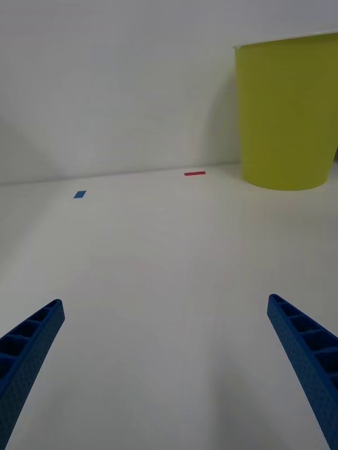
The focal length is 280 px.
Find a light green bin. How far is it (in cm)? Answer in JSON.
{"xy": [288, 112], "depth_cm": 42.1}
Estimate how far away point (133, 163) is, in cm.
64.0
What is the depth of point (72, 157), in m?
0.630
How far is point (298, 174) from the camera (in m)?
0.473
